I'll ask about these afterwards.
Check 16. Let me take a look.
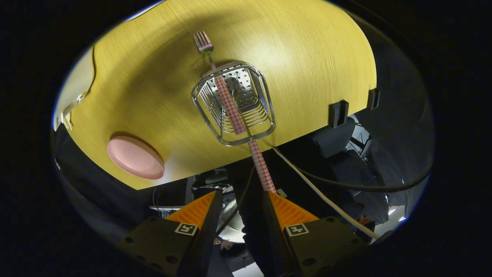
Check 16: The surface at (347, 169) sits 84.6 cm from the camera.
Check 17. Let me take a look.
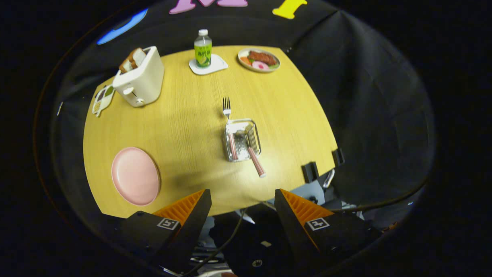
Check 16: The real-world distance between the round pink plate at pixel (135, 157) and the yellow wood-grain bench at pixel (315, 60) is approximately 53.3 cm.
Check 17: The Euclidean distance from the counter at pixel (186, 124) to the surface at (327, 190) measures 157.4 cm.
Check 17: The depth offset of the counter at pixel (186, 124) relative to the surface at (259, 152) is 7.2 cm.
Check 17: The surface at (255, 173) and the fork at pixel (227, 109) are 23.0 cm apart.
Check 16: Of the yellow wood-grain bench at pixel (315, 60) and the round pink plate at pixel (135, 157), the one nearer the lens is the yellow wood-grain bench.
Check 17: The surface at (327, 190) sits 120.0 cm from the camera.
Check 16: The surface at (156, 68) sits 15.5 cm from the camera.
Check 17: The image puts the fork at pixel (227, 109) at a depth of 36.6 cm.
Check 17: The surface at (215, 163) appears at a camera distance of 36.1 cm.
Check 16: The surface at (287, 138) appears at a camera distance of 32.8 cm.
